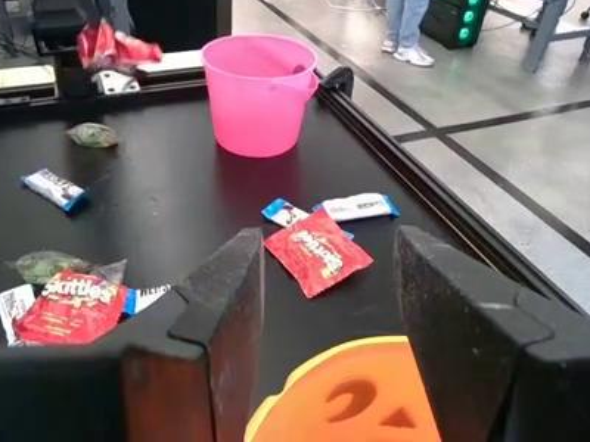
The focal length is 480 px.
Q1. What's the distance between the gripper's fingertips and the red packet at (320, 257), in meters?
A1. 0.359m

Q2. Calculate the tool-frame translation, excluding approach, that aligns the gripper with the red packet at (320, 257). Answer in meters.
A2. 0.026m right and 0.183m down

